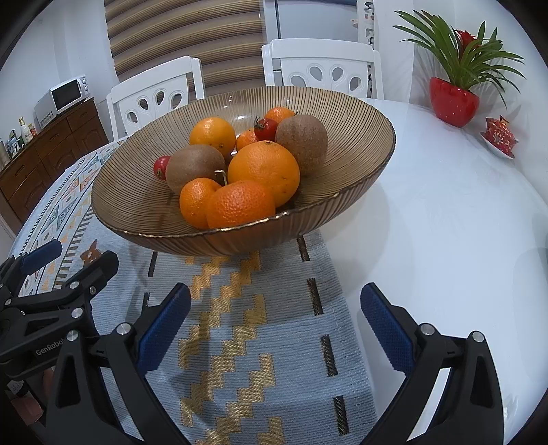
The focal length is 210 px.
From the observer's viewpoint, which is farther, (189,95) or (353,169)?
(189,95)

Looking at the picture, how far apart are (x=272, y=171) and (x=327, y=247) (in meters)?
0.072

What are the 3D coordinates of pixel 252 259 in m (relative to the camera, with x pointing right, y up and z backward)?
(-0.016, -0.025, -0.156)

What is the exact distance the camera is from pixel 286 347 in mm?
111

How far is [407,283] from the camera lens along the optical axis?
131mm

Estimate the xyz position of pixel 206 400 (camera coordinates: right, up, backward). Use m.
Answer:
(-0.040, -0.103, -0.088)

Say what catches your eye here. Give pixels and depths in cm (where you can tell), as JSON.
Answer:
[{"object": "ribbed brown glass bowl", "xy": [144, 192]}, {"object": "red potted plant", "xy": [452, 101]}, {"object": "microwave", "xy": [63, 98]}, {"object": "white table", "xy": [445, 219], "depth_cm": 16.5}, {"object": "large orange", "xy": [264, 173], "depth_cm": 15.1}]

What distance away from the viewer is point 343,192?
0.274 ft

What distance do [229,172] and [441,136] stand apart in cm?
44.3

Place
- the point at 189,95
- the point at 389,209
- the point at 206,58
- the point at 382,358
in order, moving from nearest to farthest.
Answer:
the point at 382,358 → the point at 389,209 → the point at 189,95 → the point at 206,58

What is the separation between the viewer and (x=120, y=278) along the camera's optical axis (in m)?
0.151

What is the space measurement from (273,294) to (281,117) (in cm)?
18.7

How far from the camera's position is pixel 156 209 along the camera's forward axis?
18.9cm

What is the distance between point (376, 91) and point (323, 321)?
68.1 centimetres

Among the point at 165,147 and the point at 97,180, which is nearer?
the point at 97,180

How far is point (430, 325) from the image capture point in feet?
0.200

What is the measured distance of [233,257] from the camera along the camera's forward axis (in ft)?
0.520

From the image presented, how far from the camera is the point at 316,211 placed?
0.086m
